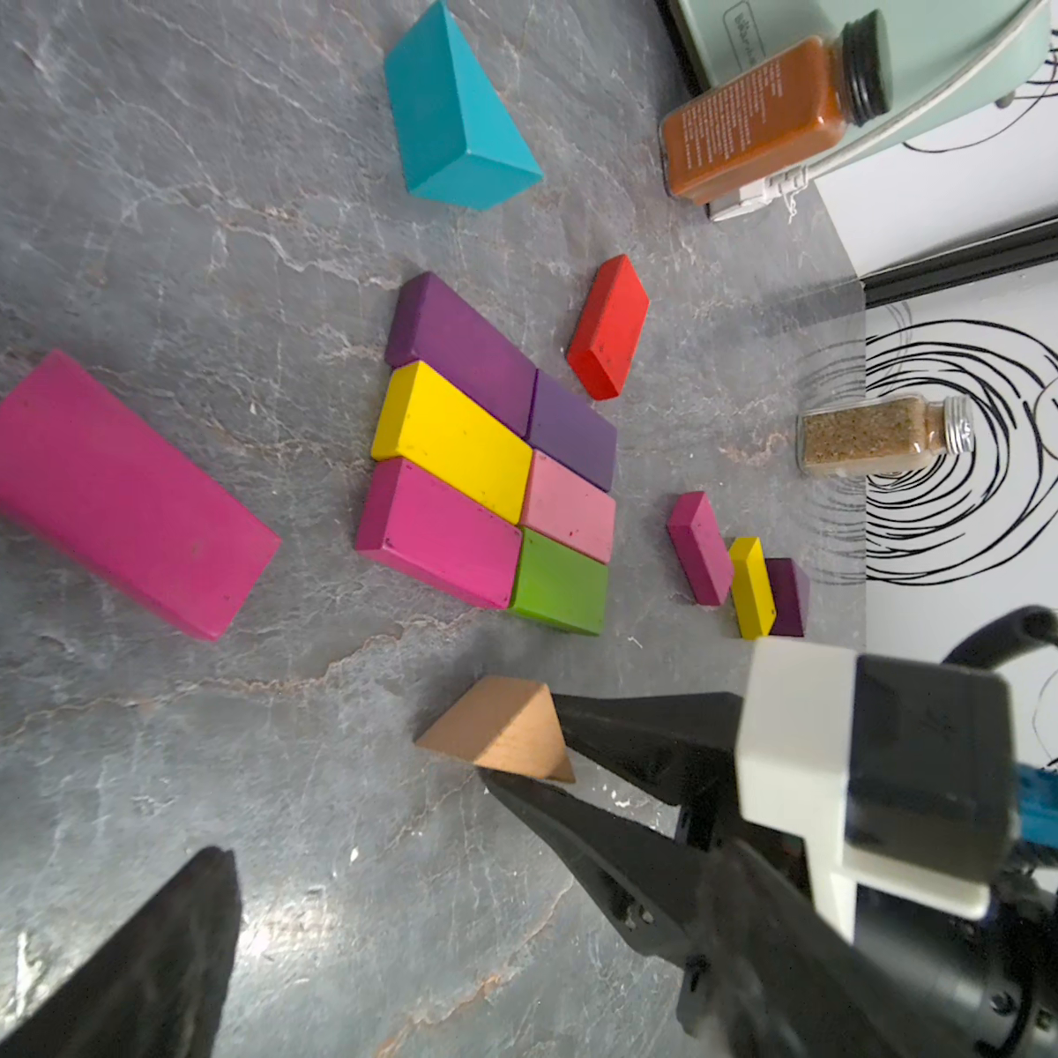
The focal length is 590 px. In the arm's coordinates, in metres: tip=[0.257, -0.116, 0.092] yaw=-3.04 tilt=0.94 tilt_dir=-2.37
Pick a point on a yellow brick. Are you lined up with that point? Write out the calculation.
Yellow brick: pixel (441, 431)
Where the gripper would land if lowered straight down: (227, 758)
Error right in the image ≈ 0.062 m
Error up in the image ≈ 0.087 m
Image right, in the arm's axes = (cos(yaw), sin(yaw)) = (cos(-3.04), sin(-3.04)) = (-0.995, -0.101)
Image up, in the arm's axes = (-sin(yaw), cos(yaw)) = (0.101, -0.995)
Move = error right * image right + error up * image up = 0.062 * (-0.995, -0.101) + 0.087 * (0.101, -0.995) = (-0.053, -0.093) m
New position = tip + move = (0.257, -0.116) + (-0.053, -0.093) = (0.204, -0.209) m
Length of the move = sqrt((-0.053)^2 + (-0.093)^2) = 0.107 m
Lined up (within 0.02 m)? 0.107 >= 0.02, so no
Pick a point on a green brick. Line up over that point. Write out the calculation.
Green brick: pixel (558, 582)
Where the gripper would land if lowered straight down: (227, 758)
Error right in the image ≈ 0.125 m
Error up in the image ≈ 0.041 m
Image right, in the arm's axes = (cos(yaw), sin(yaw)) = (cos(-3.04), sin(-3.04)) = (-0.995, -0.101)
Image up, in the arm's axes = (-sin(yaw), cos(yaw)) = (0.101, -0.995)
Move = error right * image right + error up * image up = 0.125 * (-0.995, -0.101) + 0.041 * (0.101, -0.995) = (-0.120, -0.053) m
New position = tip + move = (0.257, -0.116) + (-0.120, -0.053) = (0.137, -0.169) m
Length of the move = sqrt((-0.120)^2 + (-0.053)^2) = 0.131 m
Lined up to begin with (within 0.02 m)? 0.131 >= 0.02, so no
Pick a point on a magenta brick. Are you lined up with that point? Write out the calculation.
Magenta brick: pixel (694, 526)
Where the gripper would land if lowered straight down: (227, 758)
Error right in the image ≈ 0.253 m
Error up in the image ≈ 0.067 m
Image right, in the arm's axes = (cos(yaw), sin(yaw)) = (cos(-3.04), sin(-3.04)) = (-0.995, -0.101)
Image up, in the arm's axes = (-sin(yaw), cos(yaw)) = (0.101, -0.995)
Move = error right * image right + error up * image up = 0.253 * (-0.995, -0.101) + 0.067 * (0.101, -0.995) = (-0.245, -0.092) m
New position = tip + move = (0.257, -0.116) + (-0.245, -0.092) = (0.012, -0.208) m
Length of the move = sqrt((-0.245)^2 + (-0.092)^2) = 0.262 m
Lined up (within 0.02 m)? 0.262 >= 0.02, so no
